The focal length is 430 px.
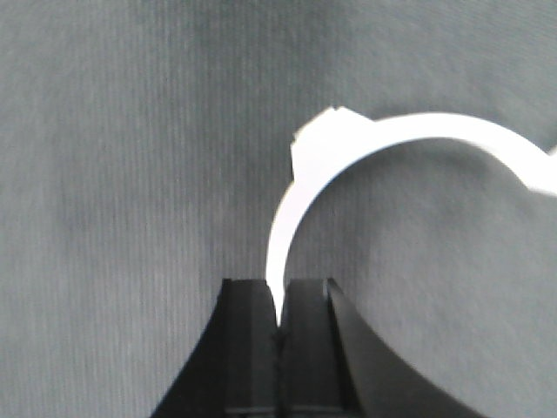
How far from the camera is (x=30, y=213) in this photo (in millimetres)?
184

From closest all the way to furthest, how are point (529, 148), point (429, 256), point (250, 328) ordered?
1. point (250, 328)
2. point (529, 148)
3. point (429, 256)

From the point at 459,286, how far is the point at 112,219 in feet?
0.49

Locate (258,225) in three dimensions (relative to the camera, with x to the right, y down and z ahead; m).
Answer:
(-0.008, 0.013, 0.184)

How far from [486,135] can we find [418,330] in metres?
0.09

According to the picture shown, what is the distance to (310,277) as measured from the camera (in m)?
0.18

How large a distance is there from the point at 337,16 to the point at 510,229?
0.11m

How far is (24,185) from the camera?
18.2 centimetres

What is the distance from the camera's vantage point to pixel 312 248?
18.4 cm

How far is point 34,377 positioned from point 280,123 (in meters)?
0.16

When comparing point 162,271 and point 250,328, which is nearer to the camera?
point 250,328

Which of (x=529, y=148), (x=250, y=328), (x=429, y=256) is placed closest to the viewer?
(x=250, y=328)

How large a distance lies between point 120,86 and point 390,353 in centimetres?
14.8

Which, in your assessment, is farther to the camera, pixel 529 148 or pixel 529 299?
pixel 529 299

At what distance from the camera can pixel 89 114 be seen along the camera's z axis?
17.7cm

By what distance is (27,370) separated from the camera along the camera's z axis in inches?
7.68

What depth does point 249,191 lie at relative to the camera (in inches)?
7.16

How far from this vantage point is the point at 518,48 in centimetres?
17.0

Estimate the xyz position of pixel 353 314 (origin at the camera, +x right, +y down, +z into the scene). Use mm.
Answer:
(16, 25, 91)

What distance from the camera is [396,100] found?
0.573 feet

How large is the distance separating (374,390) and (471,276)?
0.448 ft

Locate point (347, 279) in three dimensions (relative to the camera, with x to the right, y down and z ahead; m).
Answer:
(0.030, 0.037, 0.186)

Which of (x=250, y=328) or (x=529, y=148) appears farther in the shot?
(x=529, y=148)
